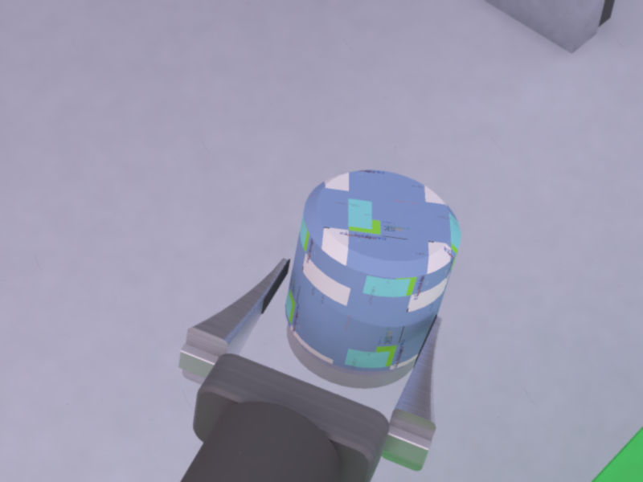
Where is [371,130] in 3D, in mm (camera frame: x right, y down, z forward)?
(88, -194, 2124)

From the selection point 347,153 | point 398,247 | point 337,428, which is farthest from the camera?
point 347,153

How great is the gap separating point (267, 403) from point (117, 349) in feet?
4.352

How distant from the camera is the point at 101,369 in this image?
1.822 m

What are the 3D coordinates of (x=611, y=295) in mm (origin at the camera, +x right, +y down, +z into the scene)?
(456, 85, 1908)

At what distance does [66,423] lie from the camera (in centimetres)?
176.5

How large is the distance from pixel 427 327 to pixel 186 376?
0.134 metres

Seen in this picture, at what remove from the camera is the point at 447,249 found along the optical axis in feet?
2.055

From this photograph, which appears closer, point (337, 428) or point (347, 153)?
point (337, 428)

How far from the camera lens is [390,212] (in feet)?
2.093

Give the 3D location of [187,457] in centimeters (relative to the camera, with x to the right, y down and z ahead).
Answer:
(-19.1, 31.0, 173.2)

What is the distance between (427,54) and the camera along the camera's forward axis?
224.3 cm

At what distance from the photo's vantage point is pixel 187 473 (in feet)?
1.755

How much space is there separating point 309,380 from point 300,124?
523 millimetres

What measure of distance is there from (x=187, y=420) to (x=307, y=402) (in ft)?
4.033

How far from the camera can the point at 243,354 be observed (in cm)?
183.9

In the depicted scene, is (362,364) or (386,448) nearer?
(386,448)

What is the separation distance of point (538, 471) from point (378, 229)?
46.29 inches

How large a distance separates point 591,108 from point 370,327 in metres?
1.617

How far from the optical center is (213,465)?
1.725ft

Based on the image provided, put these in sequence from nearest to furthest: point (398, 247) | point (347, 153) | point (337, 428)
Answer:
point (337, 428), point (398, 247), point (347, 153)

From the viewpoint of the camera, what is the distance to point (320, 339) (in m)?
0.651
